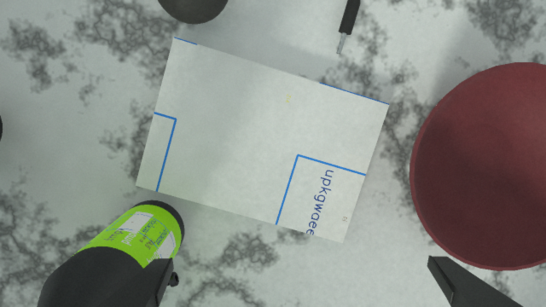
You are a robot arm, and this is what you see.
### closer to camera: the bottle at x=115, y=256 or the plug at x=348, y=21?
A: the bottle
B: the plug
A

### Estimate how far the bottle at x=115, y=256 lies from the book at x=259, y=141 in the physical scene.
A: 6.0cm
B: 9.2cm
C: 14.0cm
C

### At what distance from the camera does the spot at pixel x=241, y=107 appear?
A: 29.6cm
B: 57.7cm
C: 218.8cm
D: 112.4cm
A

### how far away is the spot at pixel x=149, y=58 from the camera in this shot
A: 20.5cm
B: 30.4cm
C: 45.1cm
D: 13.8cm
B

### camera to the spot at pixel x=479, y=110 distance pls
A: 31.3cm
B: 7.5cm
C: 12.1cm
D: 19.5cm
A

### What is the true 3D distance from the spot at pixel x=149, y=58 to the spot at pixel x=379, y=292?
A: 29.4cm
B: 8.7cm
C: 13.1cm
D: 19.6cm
A

